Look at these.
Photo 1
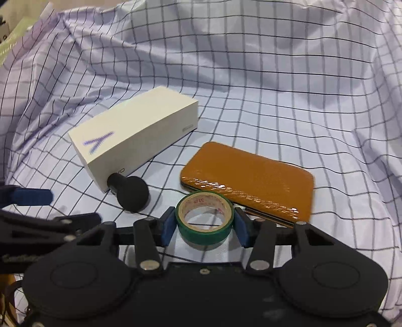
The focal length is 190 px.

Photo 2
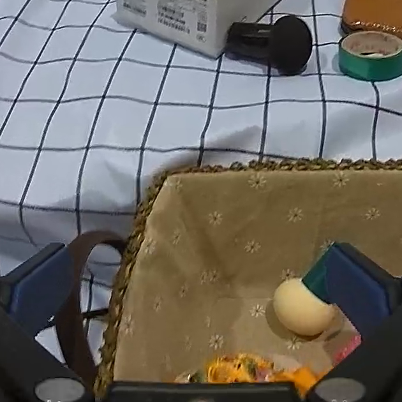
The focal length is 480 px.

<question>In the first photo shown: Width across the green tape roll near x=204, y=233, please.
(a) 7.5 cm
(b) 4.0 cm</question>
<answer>b</answer>
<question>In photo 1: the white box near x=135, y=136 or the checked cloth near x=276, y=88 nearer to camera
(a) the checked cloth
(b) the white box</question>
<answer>b</answer>
